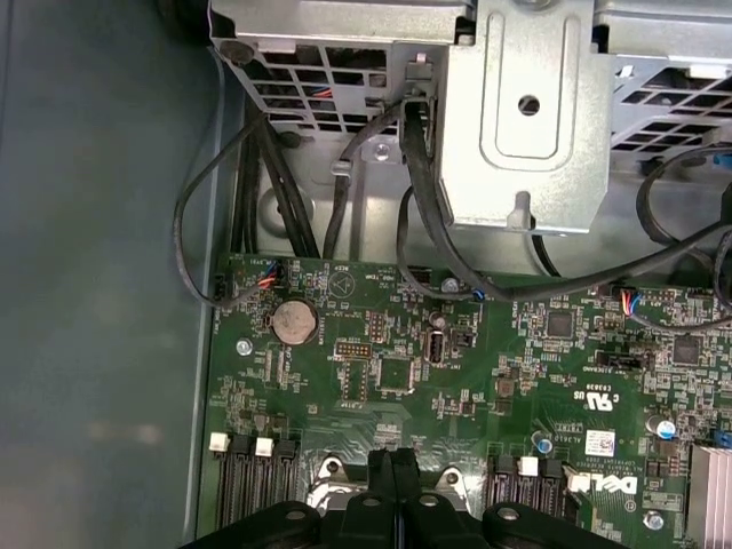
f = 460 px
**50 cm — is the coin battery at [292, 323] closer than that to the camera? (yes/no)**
Yes.

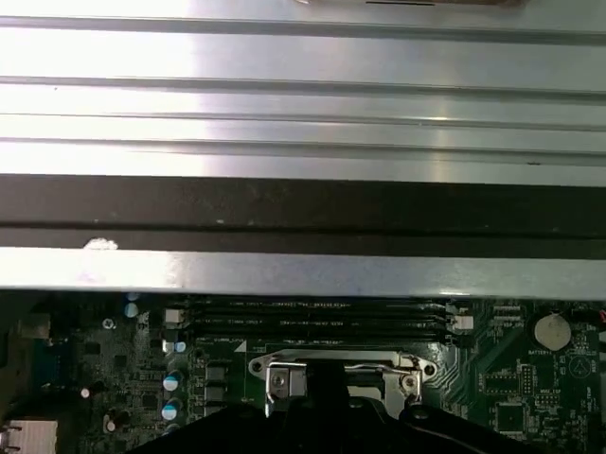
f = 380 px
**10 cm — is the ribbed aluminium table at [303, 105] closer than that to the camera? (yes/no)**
No.

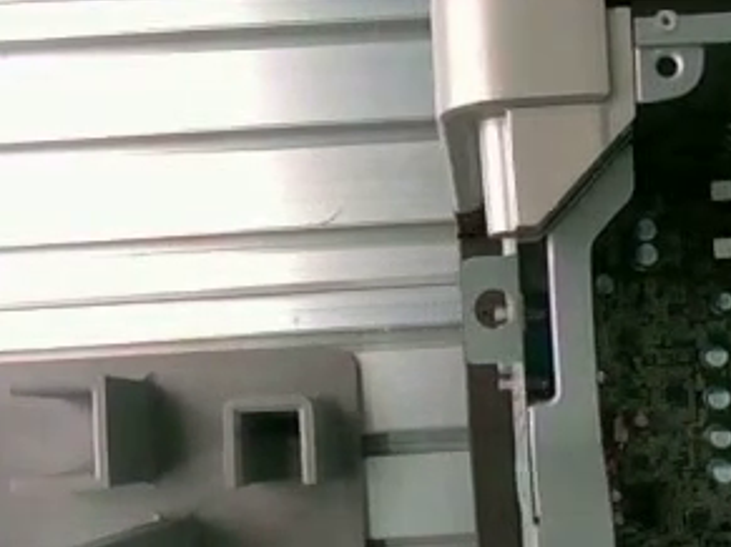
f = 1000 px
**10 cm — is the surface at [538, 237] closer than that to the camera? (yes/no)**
No.

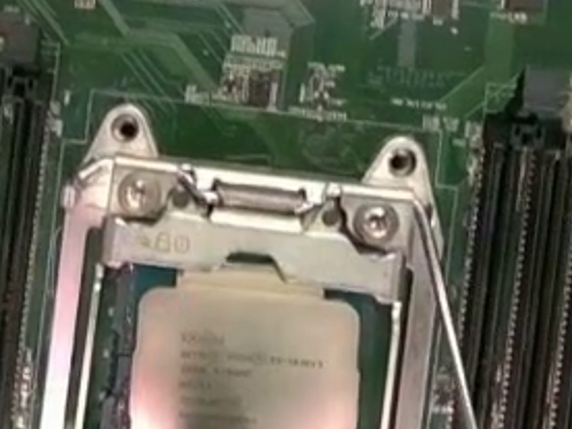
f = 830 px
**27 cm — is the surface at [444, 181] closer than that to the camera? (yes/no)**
Yes.

